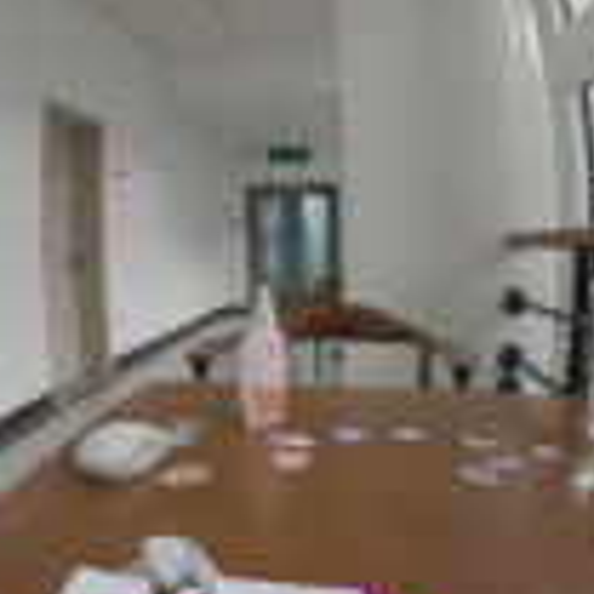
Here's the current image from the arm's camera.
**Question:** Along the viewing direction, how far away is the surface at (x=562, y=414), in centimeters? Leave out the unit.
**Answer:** 58.7

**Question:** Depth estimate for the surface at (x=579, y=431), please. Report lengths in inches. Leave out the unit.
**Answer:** 20.6

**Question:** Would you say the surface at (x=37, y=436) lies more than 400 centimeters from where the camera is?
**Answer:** no

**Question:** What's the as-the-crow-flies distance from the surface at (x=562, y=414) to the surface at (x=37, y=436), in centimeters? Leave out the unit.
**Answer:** 269.7

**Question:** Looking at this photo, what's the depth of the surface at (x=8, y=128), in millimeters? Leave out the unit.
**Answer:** 2443

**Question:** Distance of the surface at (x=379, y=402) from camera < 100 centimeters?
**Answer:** yes

